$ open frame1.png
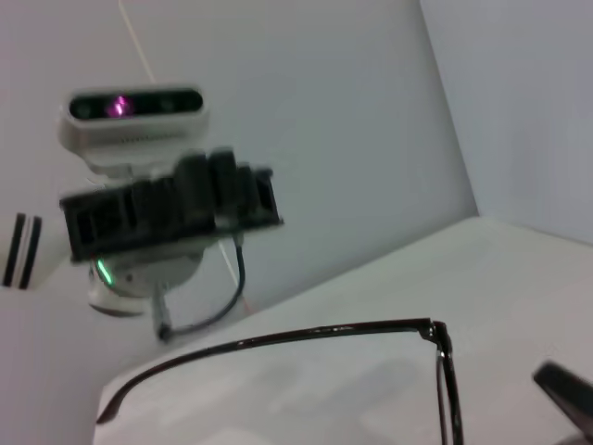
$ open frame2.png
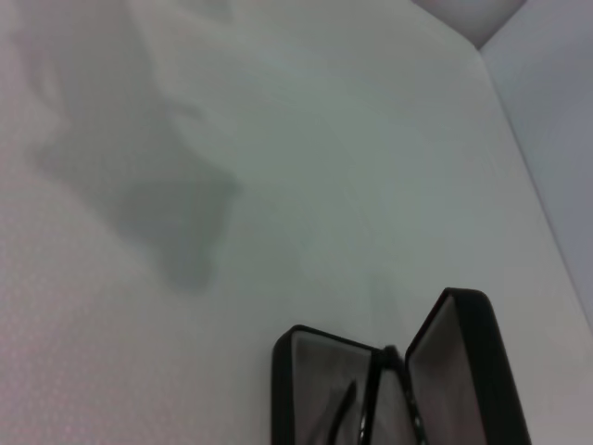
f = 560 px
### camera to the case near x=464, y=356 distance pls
Approx. 0.202m

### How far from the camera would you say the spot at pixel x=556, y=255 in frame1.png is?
Approx. 0.625m

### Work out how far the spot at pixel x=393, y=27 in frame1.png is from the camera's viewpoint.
Approx. 0.809m

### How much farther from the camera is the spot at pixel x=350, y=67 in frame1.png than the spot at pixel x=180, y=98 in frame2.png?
0.514m

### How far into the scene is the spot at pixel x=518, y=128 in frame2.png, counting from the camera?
Approx. 0.539m

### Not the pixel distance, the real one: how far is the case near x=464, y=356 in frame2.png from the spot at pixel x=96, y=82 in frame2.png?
Approx. 0.199m

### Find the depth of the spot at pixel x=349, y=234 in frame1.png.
Approx. 0.852m

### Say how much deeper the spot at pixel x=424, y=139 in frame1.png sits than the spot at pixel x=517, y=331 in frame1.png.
Approx. 0.341m

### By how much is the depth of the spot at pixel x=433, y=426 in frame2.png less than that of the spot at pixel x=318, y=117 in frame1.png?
0.581m

